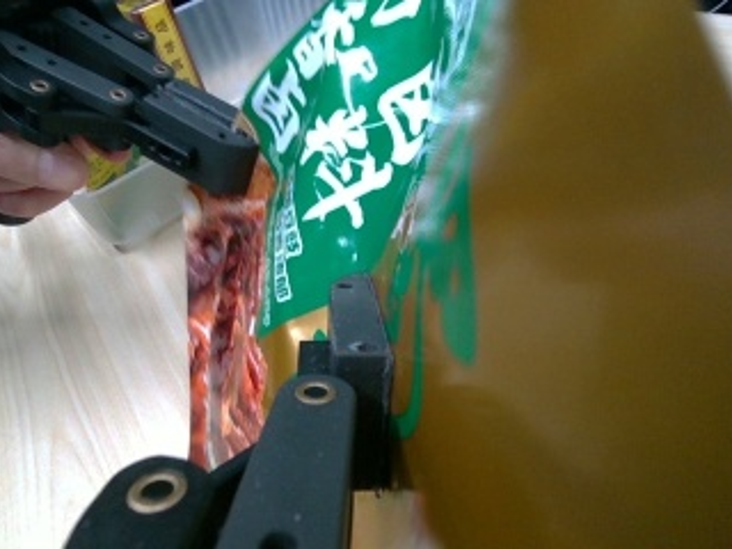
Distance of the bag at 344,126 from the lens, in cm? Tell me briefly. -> The estimated depth of the bag at 344,126 from the camera is 13.6 cm.
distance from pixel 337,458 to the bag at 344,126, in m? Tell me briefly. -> Pixel 337,458 and the bag at 344,126 sit about 0.100 m from each other.
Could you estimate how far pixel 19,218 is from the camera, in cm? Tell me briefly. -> The distance from the camera to pixel 19,218 is 21.5 cm.
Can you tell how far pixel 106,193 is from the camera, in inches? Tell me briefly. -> Looking through the camera, pixel 106,193 is about 11.4 in away.
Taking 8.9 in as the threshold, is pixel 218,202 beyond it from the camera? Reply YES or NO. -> NO.
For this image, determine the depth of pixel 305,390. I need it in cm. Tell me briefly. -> The estimated depth of pixel 305,390 from the camera is 6.8 cm.
